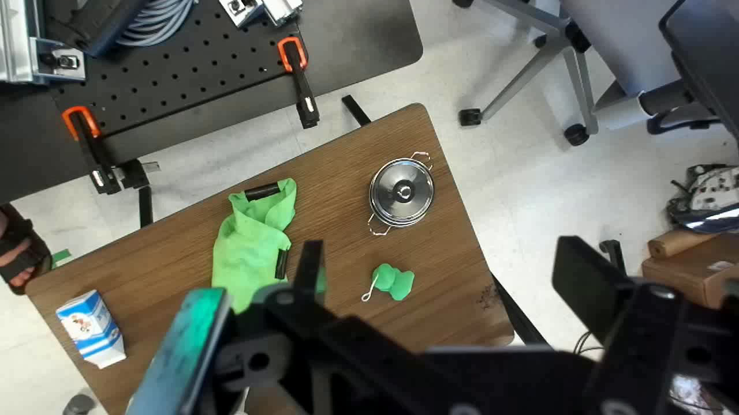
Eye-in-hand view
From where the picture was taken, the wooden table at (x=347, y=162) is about 642 mm away.
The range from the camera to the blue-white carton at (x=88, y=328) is 578 mm.
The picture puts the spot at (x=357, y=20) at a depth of 589 mm.
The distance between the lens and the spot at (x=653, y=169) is 1491 mm.
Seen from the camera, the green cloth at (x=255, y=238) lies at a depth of 586 mm.
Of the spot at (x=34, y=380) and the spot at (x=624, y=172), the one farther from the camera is the spot at (x=624, y=172).
